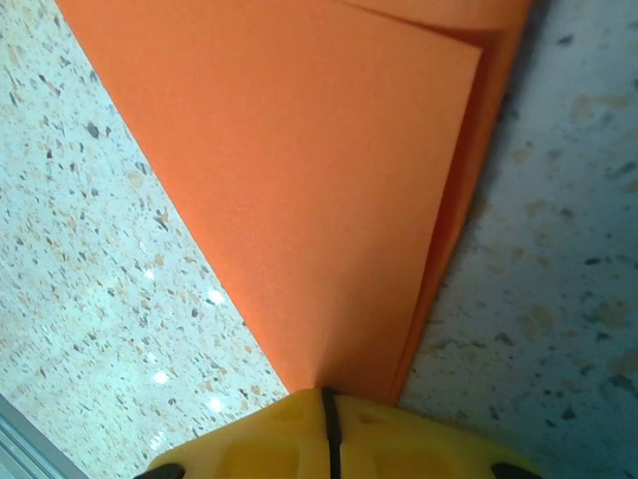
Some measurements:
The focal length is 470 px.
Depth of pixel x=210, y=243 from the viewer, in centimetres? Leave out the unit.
9.1
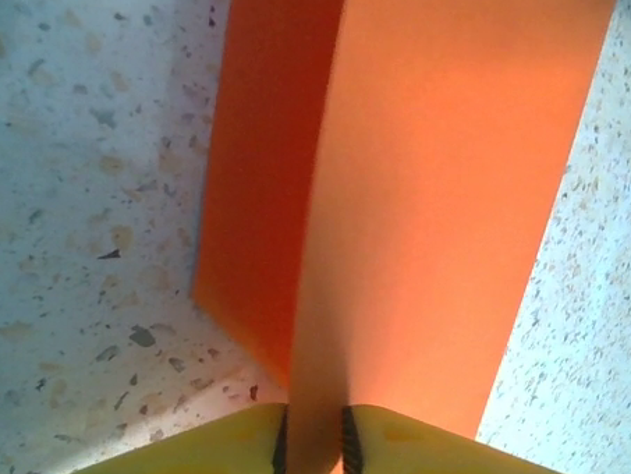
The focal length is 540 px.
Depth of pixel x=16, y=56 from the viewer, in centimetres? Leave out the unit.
6.5
